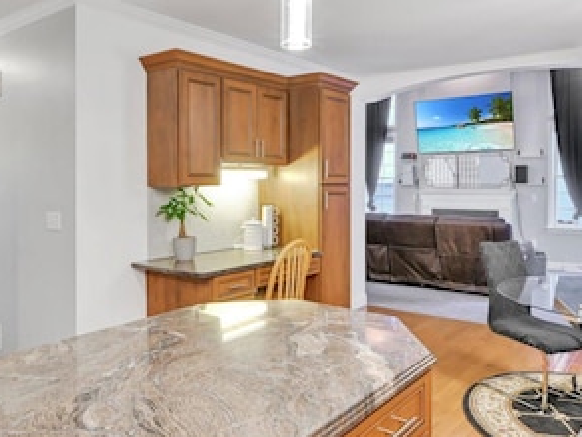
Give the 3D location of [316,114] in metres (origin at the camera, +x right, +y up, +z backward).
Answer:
(0.20, 0.88, -4.18)

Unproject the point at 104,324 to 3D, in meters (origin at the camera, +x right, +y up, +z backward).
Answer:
(-1.20, -0.67, -3.24)

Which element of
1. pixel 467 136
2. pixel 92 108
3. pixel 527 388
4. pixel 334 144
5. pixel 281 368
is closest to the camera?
pixel 281 368

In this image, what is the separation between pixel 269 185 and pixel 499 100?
222 inches

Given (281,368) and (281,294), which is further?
(281,294)

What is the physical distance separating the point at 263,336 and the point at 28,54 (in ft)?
9.40

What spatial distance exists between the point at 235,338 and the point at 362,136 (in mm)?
4421

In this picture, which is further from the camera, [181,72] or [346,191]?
[346,191]

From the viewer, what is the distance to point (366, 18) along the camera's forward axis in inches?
145

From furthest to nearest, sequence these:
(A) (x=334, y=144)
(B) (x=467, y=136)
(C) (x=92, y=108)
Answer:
1. (B) (x=467, y=136)
2. (A) (x=334, y=144)
3. (C) (x=92, y=108)

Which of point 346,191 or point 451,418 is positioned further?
point 346,191

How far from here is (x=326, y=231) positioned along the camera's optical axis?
4.36 meters

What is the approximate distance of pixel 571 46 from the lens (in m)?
4.52

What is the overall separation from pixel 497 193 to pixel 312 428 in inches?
323

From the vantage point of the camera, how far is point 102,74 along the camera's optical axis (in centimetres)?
317

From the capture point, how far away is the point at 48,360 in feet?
4.70

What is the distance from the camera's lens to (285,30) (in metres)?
1.73

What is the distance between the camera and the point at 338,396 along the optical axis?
4.01 feet

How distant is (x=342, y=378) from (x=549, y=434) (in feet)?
7.61

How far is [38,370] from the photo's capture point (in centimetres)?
136

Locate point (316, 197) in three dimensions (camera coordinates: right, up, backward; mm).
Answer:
(196, 189, -4230)

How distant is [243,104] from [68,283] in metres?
1.77

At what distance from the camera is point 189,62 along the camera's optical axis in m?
3.32
